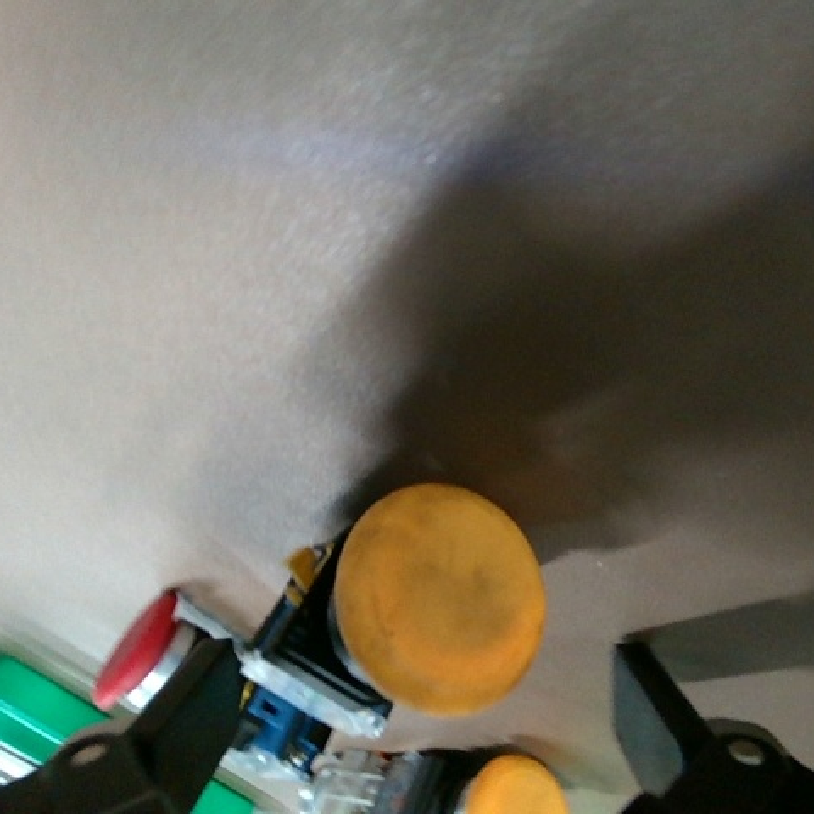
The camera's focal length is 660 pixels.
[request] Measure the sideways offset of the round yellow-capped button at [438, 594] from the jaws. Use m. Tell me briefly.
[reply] Looks like 0.005 metres right.
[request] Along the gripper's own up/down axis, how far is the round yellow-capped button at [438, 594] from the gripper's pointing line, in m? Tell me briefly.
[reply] Shift 0.036 metres up to line up.
